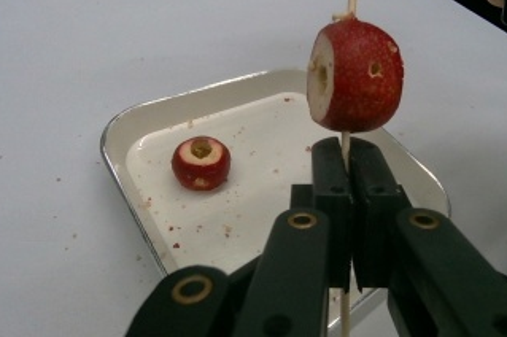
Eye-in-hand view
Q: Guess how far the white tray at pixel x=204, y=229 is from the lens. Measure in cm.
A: It's about 16.7 cm away.
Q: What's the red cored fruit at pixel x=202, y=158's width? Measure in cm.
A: Looks like 2.8 cm.
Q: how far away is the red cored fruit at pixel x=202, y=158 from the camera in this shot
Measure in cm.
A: Its depth is about 17.6 cm.
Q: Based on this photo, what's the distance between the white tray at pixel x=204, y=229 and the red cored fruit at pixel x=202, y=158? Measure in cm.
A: Approximately 3.6 cm.
